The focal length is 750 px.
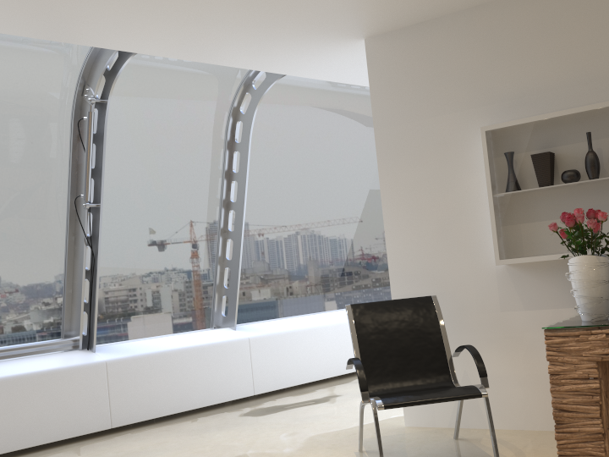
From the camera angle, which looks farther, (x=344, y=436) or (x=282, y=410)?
(x=282, y=410)

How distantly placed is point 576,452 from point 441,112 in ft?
8.07

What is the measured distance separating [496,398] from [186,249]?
3542 mm

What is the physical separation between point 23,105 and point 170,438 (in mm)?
2922

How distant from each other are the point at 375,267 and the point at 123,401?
3.93m

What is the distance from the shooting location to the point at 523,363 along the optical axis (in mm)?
4969

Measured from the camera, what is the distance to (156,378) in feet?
22.1

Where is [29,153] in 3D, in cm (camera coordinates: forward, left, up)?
(623, 226, 61)

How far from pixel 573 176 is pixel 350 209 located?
174 inches

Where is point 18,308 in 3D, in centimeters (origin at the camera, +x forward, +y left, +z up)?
(639, 242, -68)

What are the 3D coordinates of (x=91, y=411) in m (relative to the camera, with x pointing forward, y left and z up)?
(6.29, 1.78, -1.53)

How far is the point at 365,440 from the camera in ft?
16.9

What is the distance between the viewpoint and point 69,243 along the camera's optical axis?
6562 millimetres

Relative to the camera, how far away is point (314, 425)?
5881 millimetres

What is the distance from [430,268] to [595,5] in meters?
2.04

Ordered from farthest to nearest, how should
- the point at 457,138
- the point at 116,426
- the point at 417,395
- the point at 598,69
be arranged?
the point at 116,426 > the point at 457,138 > the point at 598,69 > the point at 417,395

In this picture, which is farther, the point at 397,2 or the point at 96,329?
the point at 96,329

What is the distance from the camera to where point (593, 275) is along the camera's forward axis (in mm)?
4161

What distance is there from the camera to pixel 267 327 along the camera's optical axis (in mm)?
7845

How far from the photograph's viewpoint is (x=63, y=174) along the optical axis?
6.46 metres

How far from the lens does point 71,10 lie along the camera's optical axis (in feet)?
15.0

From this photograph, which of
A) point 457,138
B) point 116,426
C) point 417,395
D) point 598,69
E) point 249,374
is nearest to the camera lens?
point 417,395

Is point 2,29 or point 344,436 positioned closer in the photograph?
point 2,29
